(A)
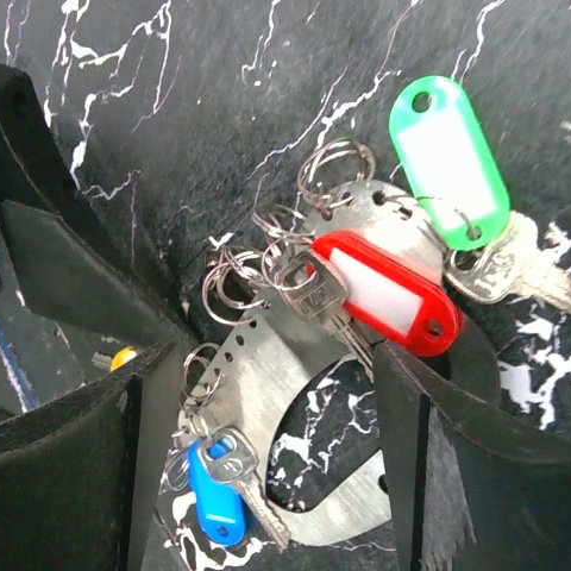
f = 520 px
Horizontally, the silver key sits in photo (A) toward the right.
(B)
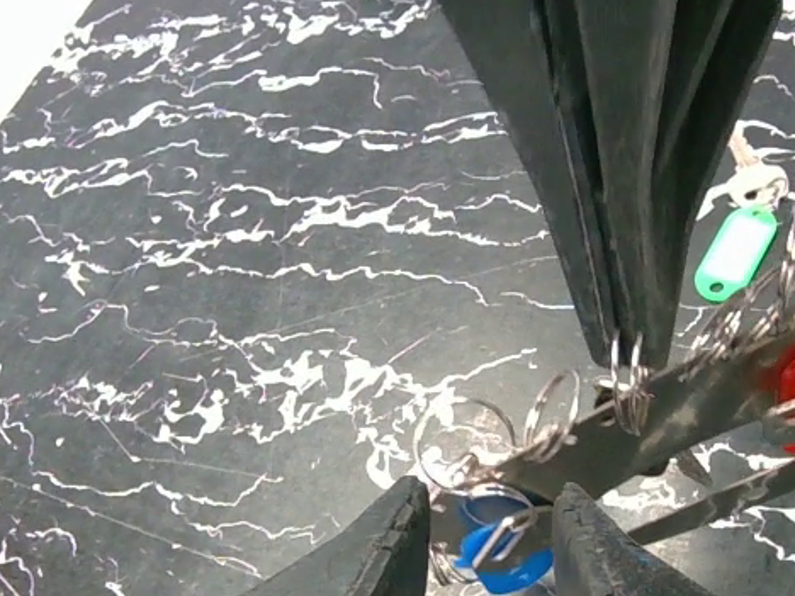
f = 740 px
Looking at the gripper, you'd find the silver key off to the right in this shot.
